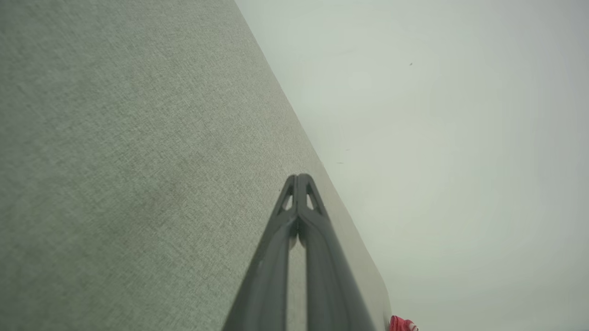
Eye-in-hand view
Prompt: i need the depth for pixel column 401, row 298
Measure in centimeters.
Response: Approx. 86.1 cm.

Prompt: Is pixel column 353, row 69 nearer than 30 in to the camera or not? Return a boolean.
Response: True

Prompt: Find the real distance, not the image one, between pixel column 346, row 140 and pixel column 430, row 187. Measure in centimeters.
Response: Approx. 28.2 cm.

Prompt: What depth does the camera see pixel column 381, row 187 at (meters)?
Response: Approx. 0.649 m.

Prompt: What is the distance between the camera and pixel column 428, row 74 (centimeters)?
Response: Approx. 48.4 cm.

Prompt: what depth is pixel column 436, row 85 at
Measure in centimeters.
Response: Approx. 49.6 cm.

